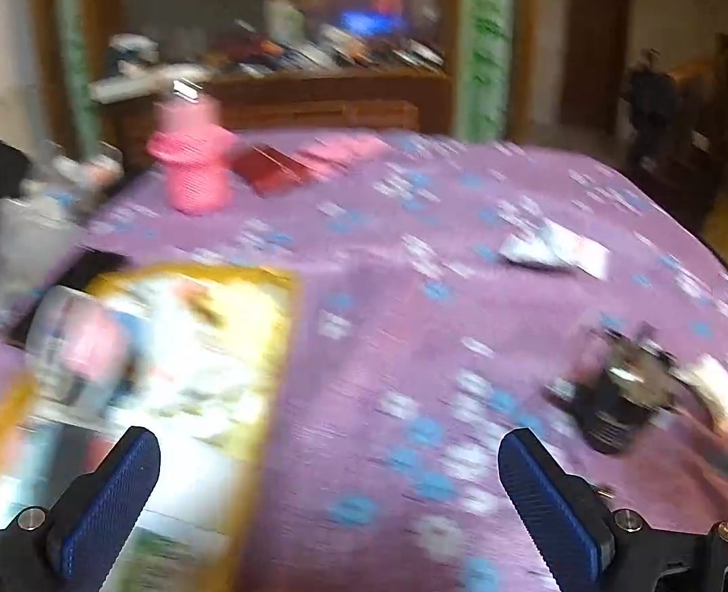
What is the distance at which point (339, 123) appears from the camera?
4.036 ft

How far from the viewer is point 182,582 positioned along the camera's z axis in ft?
0.44

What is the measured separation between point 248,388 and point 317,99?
1150 mm

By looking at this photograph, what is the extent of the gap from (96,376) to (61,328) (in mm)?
54

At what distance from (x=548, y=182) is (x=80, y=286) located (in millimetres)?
683

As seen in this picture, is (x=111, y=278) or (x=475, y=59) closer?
(x=111, y=278)

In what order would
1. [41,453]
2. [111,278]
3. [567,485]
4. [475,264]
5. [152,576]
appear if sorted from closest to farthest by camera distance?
[567,485] < [152,576] < [41,453] < [111,278] < [475,264]

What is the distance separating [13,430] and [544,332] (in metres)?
0.42

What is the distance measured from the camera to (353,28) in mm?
1197

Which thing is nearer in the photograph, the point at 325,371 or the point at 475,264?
the point at 325,371

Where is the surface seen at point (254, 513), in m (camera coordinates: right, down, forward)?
(-0.057, 0.117, 0.196)

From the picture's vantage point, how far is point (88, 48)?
1038 millimetres

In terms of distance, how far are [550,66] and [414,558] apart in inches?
194.40

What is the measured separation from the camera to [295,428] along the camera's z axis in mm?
244

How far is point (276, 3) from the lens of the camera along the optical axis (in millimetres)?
1157

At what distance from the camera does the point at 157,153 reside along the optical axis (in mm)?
448

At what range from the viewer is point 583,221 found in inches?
19.68

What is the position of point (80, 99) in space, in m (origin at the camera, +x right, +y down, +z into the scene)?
(-1.111, -0.805, 1.238)

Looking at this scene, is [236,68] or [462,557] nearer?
[462,557]

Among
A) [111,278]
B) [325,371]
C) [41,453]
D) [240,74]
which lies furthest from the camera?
[240,74]

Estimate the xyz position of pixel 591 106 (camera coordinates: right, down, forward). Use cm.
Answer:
(264.6, -217.1, 390.3)

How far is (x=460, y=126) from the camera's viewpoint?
1.33m

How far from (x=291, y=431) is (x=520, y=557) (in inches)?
6.09
